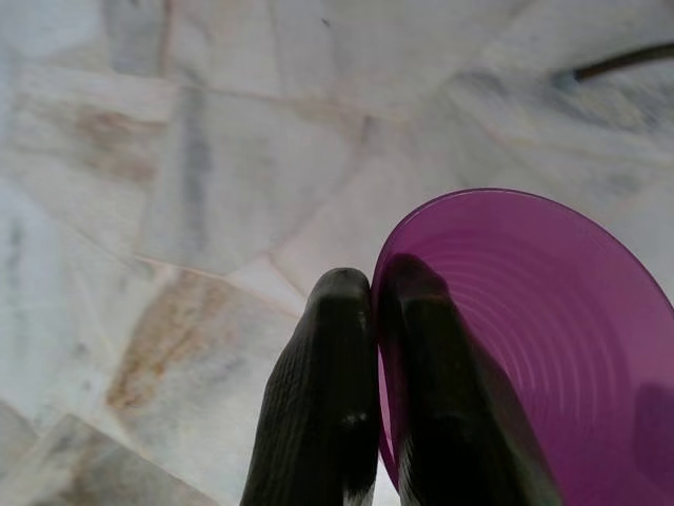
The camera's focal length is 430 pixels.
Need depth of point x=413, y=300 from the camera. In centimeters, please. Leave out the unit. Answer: 7.4
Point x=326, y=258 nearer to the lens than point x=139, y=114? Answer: yes
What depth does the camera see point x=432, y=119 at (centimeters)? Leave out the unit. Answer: 72.8
